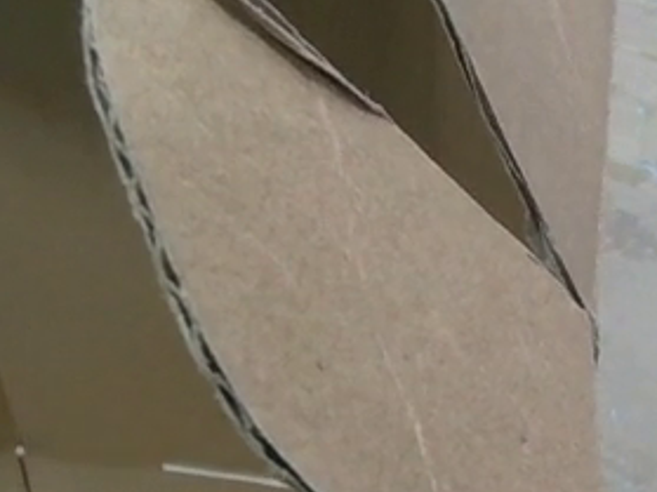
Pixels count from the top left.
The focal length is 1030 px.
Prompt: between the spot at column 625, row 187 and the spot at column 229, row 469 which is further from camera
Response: the spot at column 625, row 187

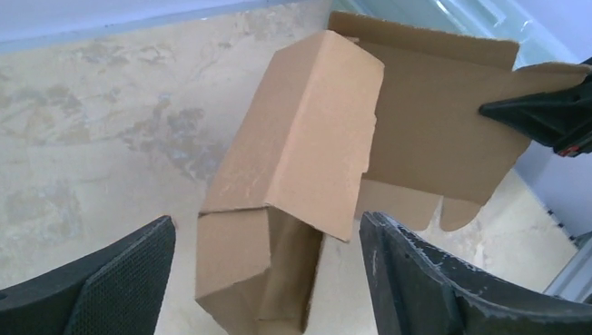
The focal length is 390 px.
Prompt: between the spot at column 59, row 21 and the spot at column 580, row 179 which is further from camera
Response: the spot at column 580, row 179

